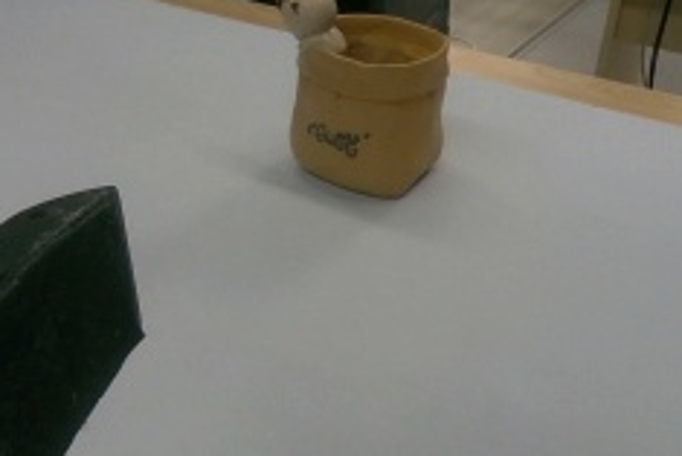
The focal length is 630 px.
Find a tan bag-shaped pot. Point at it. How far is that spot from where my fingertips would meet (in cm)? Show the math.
Where the fingertips would meet: at (452, 260), depth ~ 11.2 cm
Tan bag-shaped pot: at (370, 88), depth ~ 30.8 cm
Ahead = object depth - fingertip depth = 30.8 - 11.2 = 19.6 cm
Right of the fingertips ~ -2.5 cm
Down from the fingertips ~ -7.2 cm
Straight-line distance = sqrt(ahead**2 + right**2 + down**2) = sqrt(19.6**2 + (-2.5)**2 + (-7.2)**2) = 21.0 cm
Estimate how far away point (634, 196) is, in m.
0.35
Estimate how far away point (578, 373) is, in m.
0.24
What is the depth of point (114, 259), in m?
0.08
